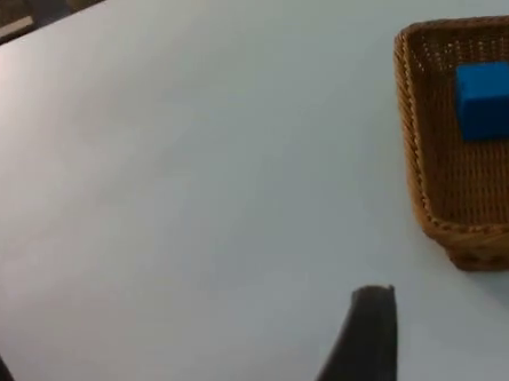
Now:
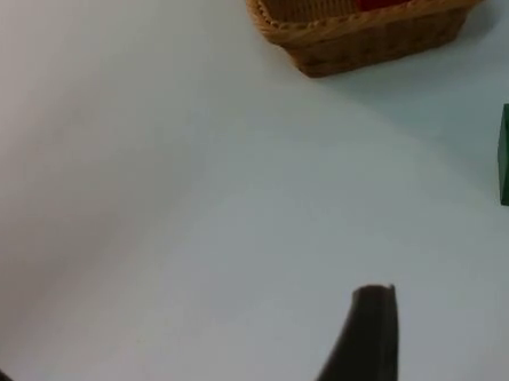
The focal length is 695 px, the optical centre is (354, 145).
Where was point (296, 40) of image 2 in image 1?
[455, 243]
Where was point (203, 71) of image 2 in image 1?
[354, 242]
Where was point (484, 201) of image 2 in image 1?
out of view
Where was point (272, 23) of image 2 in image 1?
[433, 220]
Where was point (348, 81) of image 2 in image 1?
[500, 283]
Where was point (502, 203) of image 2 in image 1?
out of view
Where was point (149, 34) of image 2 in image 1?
[310, 193]
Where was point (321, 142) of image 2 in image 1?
[465, 351]
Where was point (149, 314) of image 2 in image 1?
out of view
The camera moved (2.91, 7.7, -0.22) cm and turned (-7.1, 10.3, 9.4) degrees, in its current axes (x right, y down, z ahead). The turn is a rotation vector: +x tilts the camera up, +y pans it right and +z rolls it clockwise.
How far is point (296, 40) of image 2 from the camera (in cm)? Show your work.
Match in image 1: (455, 243)
Lens distortion: small
With the camera's turn undone = (455, 243) rotated by (7.1, -10.3, -9.4) degrees = (337, 149)
Disparity in y = 149 − 40 = 109 px
Pixels from centre = 149 − 145 = 4 px
Depth = (focal length × move down − pixels from centre × move ahead) ÷ disparity = (695 × 7.7 − 4 × (-0.22)) ÷ 109 = (5351.5 − (-0.88)) ÷ 109 = 5352.38 ÷ 109 = 49.1 cm
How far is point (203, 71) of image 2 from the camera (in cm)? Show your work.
Match in image 1: (354, 242)
Lens distortion: small
With the camera's turn undone = (354, 242) rotated by (7.1, -10.3, -9.4) degrees = (238, 165)
Disparity in y = 165 − 71 = 94 px
Pixels from centre = 165 − 145 = 20 px
Depth = (focal length × move down − pixels from centre × move ahead) ÷ disparity = (695 × 7.7 − 20 × (-0.22)) ÷ 94 = (5351.5 − (-4.4)) ÷ 94 = 5355.9 ÷ 94 = 57.0 cm
